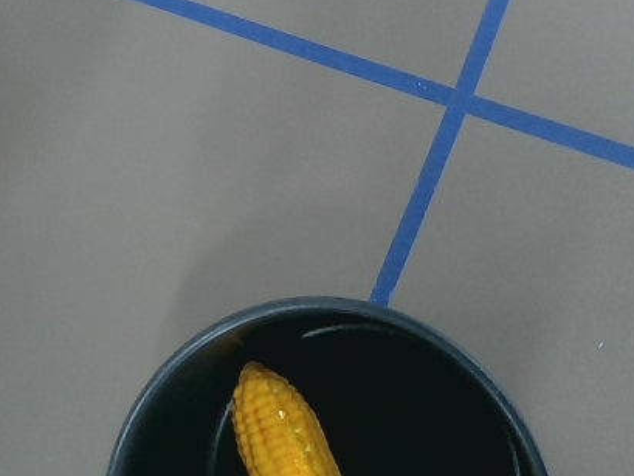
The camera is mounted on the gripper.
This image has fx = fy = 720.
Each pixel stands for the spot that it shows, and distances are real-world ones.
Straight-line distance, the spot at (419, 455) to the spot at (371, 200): 124 mm.
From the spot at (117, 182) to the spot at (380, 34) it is 163 mm.
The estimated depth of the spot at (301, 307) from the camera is 277 mm.
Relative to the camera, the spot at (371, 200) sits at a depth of 360 mm.
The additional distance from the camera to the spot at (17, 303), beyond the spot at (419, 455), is 63 mm.
